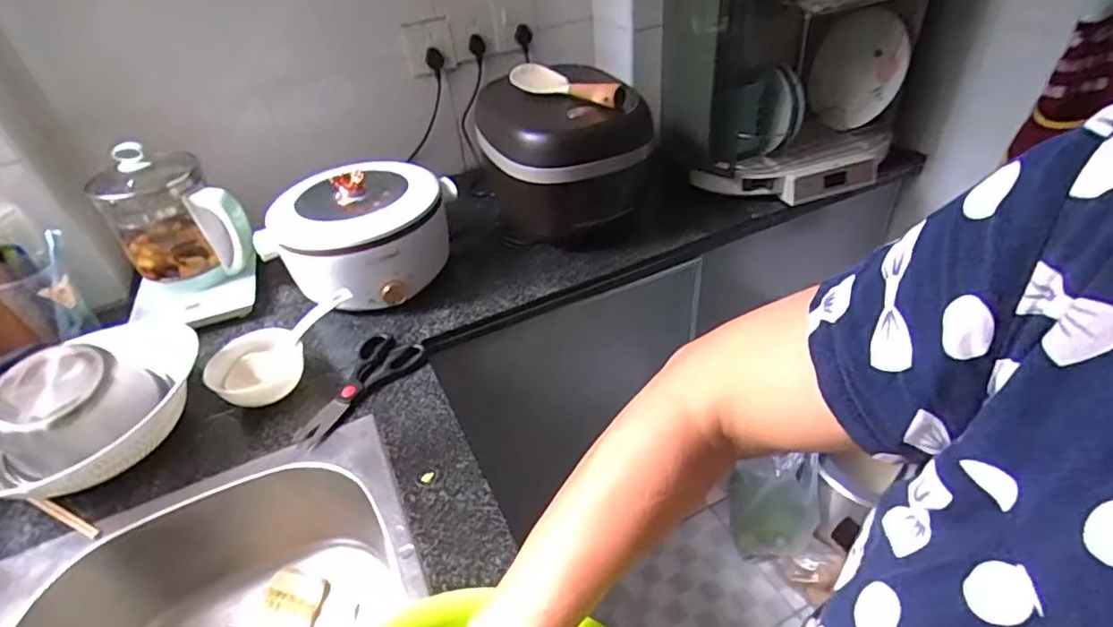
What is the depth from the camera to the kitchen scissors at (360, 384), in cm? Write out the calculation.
Edge pixels: (292, 443), (422, 344)
Physical span across the view ≈ 22.0 cm
Span in pixels = √((422 - 292)² + (443 - 344)²) = 163 px
Focal length ≈ 570 px
Distance from the camera = focal length × physical span / span in pixels = 570 × 22.0 / 163 = 76.9 cm
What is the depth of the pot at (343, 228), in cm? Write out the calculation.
Edge pixels: (253, 235), (450, 235)
Physical span across the view ≈ 32.0 cm
Span in pixels = 450 - 253 = 197 px
Distance from the camera = focal length × physical span / span in pixels = 570 × 32.0 / 197 = 92.6 cm
